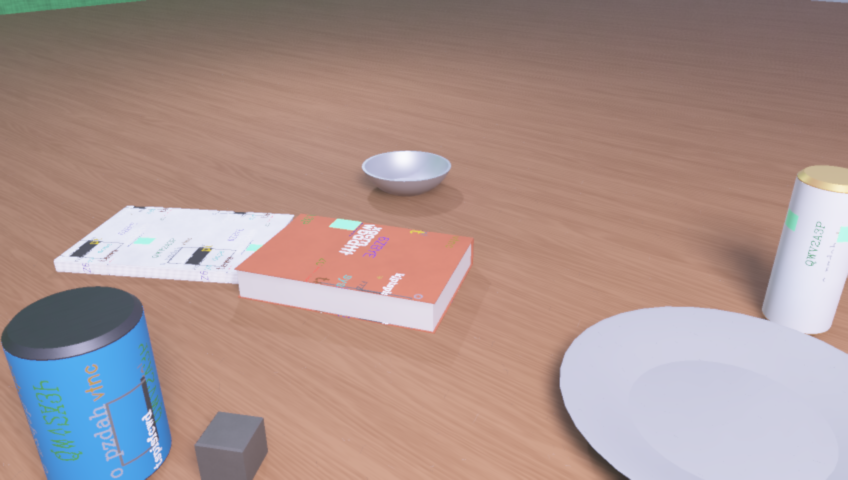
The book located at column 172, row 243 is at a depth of sixty-nine centimetres.
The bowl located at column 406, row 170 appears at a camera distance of eighty-eight centimetres.
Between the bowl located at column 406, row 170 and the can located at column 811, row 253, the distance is fifty centimetres.
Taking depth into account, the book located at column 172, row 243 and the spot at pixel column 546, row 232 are forty centimetres apart.
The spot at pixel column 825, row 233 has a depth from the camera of fifty-one centimetres.
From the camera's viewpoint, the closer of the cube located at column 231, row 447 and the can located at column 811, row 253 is the cube.
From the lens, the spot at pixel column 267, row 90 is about one hundred thirty-three centimetres away.
